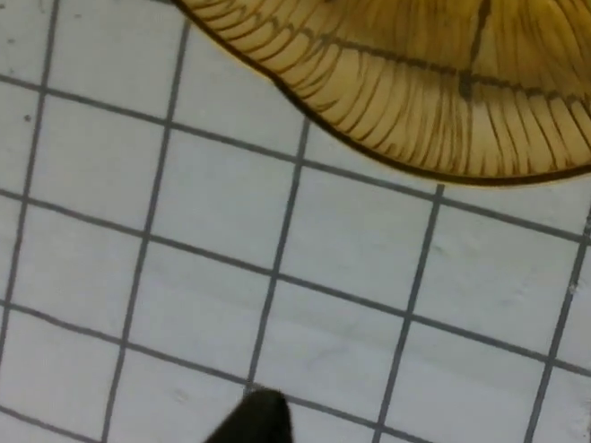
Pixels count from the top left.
Question: How far does the camera sit from pixel column 26, row 272 (m)? Round it. Just the number.
Answer: 0.31

Question: what's the real distance pixel column 463, row 208 to pixel column 267, row 196
In m, please. Round it. Just the number.
Answer: 0.07

Question: Give the depth of pixel column 339, row 412 relative to the camera. In m, please. Round it. Just the number.
Answer: 0.27

